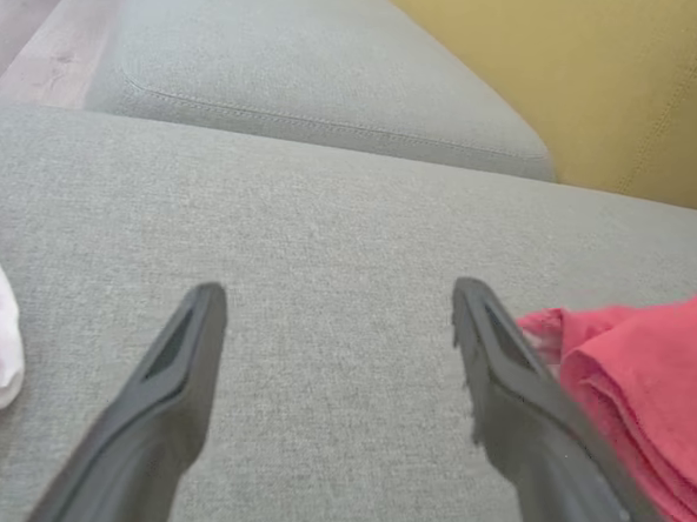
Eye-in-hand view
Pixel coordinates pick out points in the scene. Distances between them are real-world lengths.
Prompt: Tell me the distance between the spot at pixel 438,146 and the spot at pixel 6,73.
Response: approx. 1091 millimetres

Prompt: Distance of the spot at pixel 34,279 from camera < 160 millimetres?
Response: no

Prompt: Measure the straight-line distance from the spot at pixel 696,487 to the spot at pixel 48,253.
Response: approx. 278 millimetres

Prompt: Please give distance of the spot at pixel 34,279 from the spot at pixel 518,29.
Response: approx. 882 millimetres

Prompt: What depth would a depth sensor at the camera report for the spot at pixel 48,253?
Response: approx. 255 millimetres

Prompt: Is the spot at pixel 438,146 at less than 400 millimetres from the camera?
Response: no

